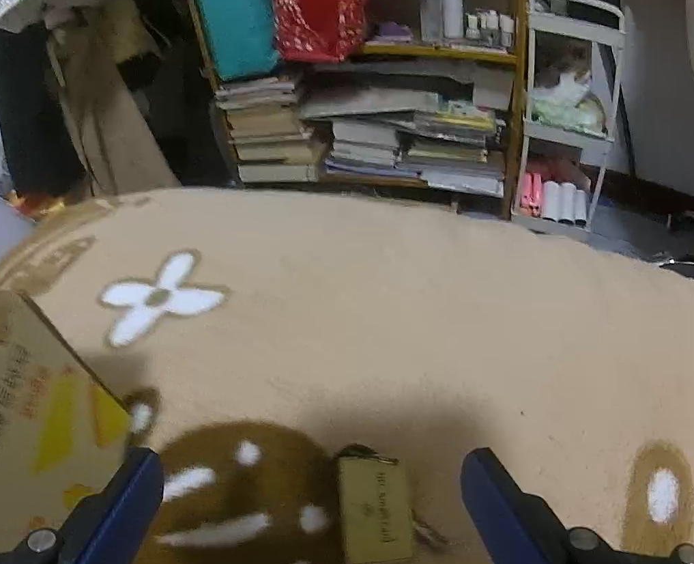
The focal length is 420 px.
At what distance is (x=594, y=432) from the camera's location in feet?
0.605

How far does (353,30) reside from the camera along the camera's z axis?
71.5 centimetres

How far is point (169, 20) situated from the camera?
87.2cm

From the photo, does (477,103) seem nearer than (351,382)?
No

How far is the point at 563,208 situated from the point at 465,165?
0.821 ft

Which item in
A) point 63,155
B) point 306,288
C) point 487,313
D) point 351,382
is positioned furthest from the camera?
point 63,155

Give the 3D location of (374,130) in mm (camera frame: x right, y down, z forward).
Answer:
(68, -348, 924)

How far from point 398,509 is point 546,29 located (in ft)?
2.697

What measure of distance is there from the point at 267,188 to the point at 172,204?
69.6 cm

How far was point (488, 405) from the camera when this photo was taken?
20.4 centimetres

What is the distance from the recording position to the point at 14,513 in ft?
0.333

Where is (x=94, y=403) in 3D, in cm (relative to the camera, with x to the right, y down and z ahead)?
(-12.4, 5.7, 17.3)

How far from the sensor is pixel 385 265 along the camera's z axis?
287 mm

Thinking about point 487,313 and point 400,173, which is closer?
point 487,313

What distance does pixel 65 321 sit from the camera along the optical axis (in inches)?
10.84

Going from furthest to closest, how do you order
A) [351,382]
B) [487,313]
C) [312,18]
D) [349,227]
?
[312,18]
[349,227]
[487,313]
[351,382]

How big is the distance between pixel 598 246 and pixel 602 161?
9.34 inches

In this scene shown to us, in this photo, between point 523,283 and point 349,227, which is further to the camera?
point 349,227

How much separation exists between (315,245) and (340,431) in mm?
152

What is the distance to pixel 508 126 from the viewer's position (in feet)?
2.789

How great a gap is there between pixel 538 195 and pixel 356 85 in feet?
1.606

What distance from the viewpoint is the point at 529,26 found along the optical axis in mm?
634

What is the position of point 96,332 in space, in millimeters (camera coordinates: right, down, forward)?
(-178, 32, 261)
